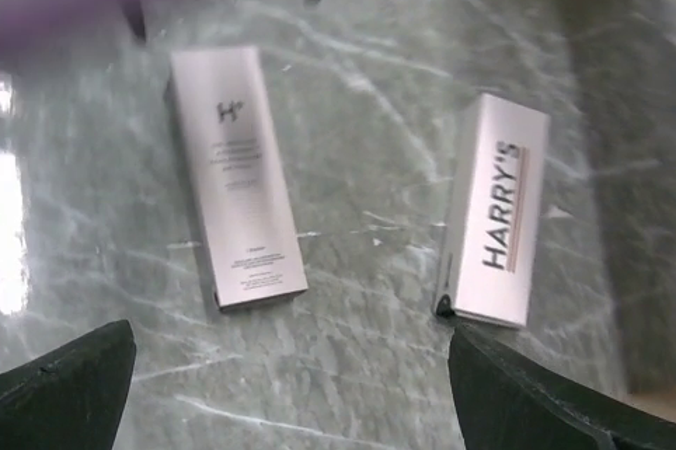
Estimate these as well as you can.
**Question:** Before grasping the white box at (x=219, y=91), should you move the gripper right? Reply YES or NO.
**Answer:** NO

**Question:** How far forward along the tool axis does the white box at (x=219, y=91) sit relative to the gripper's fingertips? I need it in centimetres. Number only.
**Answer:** 23.9

